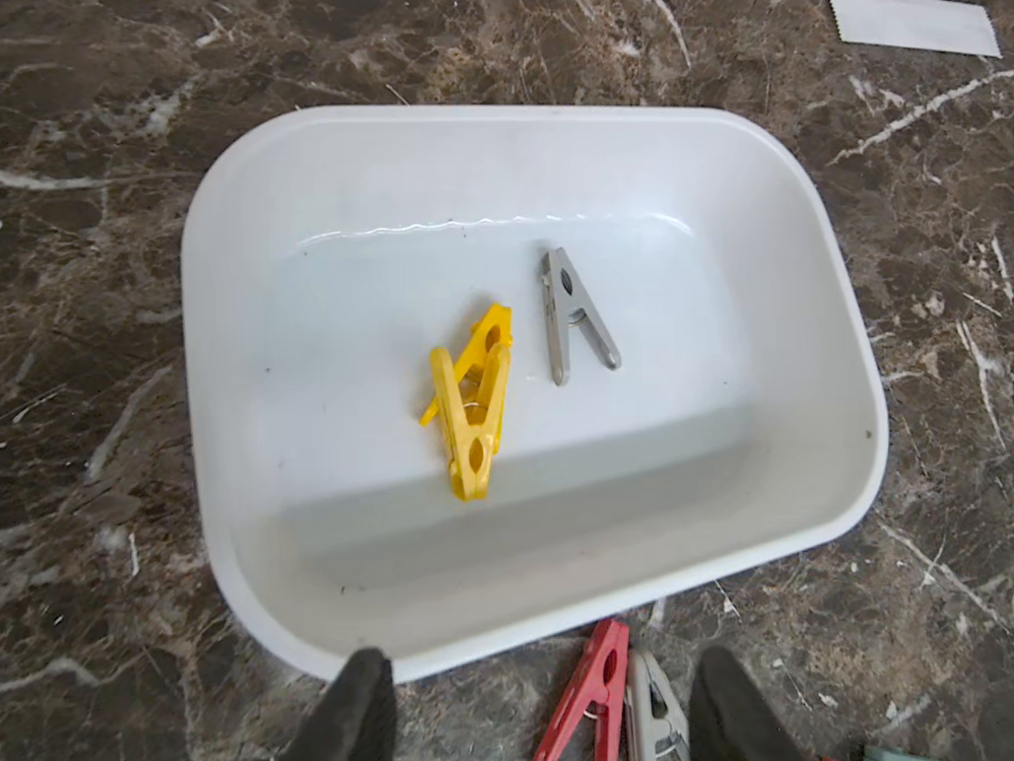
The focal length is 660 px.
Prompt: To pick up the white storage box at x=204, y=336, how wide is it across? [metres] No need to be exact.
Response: 0.16

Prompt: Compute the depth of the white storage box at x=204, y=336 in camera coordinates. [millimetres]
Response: 183

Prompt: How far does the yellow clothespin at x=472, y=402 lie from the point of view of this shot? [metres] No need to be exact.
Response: 0.26

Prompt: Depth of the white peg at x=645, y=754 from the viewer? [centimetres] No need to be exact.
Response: 24

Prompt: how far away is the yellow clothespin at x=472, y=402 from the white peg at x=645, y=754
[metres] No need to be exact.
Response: 0.14

